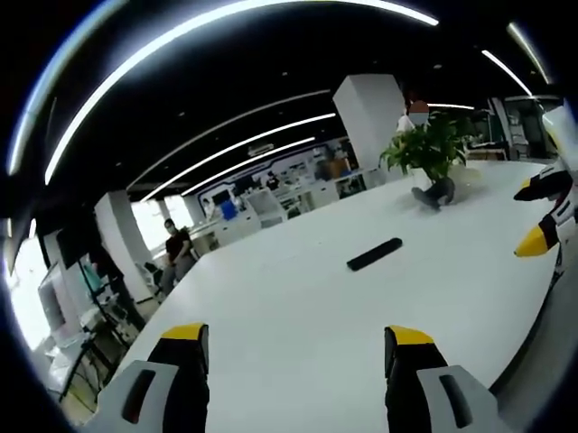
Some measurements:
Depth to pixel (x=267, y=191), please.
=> Roughly 202.8 cm from the viewpoint.
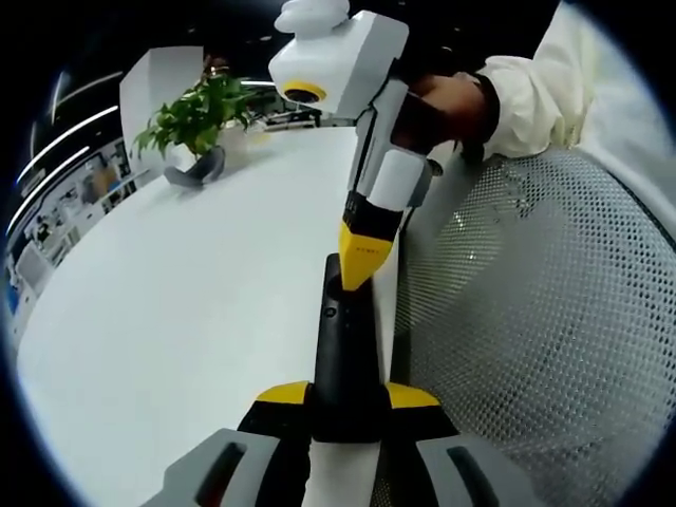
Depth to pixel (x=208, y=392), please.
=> Roughly 11.2 cm from the viewpoint.
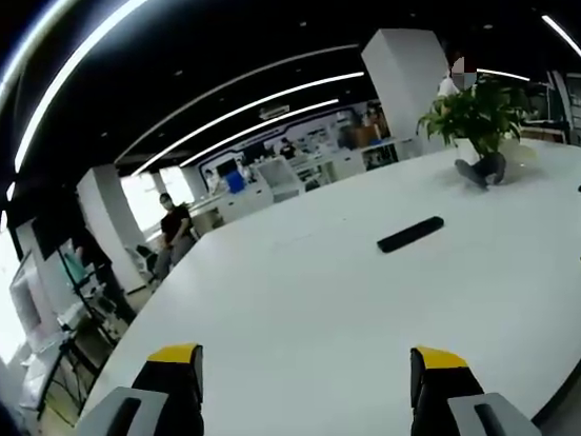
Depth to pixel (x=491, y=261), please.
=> Roughly 22.3 cm from the viewpoint.
